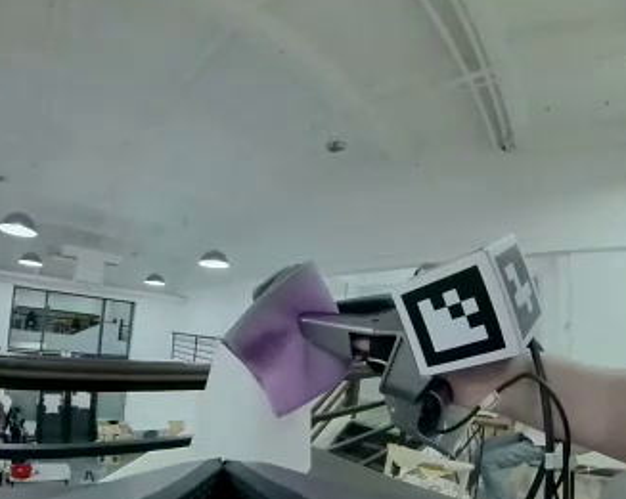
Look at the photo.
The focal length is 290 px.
The surface at <37, 190> lies at roughly 3.2 meters from the camera.
The surface at <104, 216> lies at roughly 4.4 meters from the camera.
Comparing how far the surface at <378, 318> and the surface at <85, 339> are from the camera, the farther is the surface at <85, 339>.
The distance from the camera to the surface at <85, 333> comes out to 5.6 meters.
From the lens, the surface at <136, 316> is about 6.7 meters away.
The surface at <345, 85> appears at a camera distance of 2.9 meters.
The surface at <104, 216> lies at a distance from the surface at <85, 333> of about 3.7 meters.
